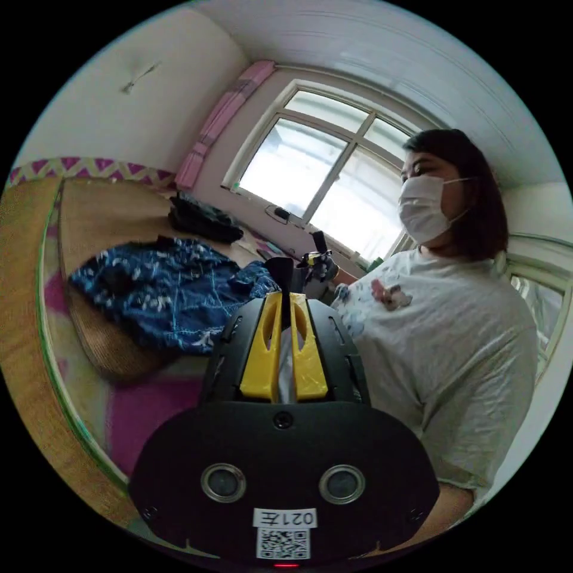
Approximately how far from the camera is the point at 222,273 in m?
0.700

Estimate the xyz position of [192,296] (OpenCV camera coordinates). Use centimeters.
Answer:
(-31.4, 1.9, 49.7)

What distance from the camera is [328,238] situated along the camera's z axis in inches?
77.68

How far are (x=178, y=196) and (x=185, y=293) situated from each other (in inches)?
28.10

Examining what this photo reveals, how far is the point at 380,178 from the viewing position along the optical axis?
1583 mm

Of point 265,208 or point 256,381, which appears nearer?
point 256,381

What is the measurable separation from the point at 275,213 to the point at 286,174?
1.848 feet

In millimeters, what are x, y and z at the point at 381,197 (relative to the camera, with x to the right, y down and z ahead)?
(1127, -1140, 1675)

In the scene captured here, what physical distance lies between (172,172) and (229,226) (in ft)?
6.525

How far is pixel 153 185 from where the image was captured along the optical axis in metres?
1.540

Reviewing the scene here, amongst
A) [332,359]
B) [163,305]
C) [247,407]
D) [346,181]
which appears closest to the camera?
[247,407]

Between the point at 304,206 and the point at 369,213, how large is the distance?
80.8 centimetres

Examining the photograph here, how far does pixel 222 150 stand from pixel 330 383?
2713 millimetres

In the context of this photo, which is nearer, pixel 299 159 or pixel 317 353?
pixel 317 353

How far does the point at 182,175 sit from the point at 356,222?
2.421 metres

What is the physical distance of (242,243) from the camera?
1306 millimetres

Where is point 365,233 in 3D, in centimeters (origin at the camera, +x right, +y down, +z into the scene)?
(95.9, -72.0, 188.7)

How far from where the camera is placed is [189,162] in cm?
164.3

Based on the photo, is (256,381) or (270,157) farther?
(270,157)

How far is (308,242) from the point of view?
1.931 m

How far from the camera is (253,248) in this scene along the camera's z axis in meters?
1.370

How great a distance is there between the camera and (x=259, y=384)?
0.209ft

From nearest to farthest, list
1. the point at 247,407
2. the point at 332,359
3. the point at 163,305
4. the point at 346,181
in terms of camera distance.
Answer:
the point at 247,407
the point at 332,359
the point at 163,305
the point at 346,181
